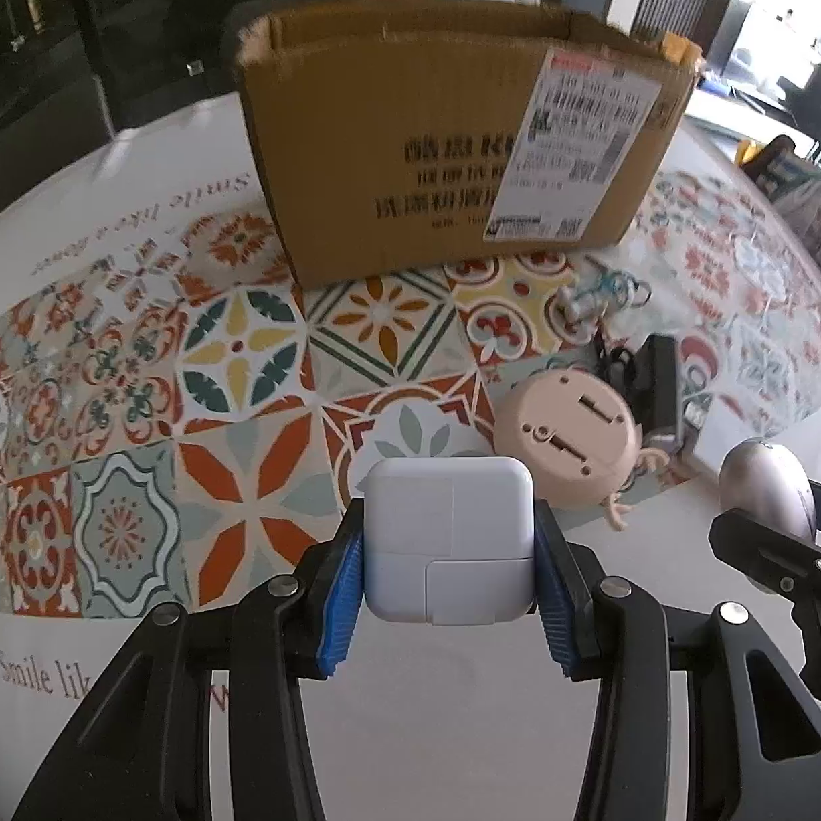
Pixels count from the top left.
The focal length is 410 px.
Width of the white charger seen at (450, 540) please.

For the white charger seen at (450, 540), the width is 4 cm.

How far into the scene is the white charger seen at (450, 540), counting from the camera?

From the lens, the white charger seen at (450, 540) is about 9 cm away.

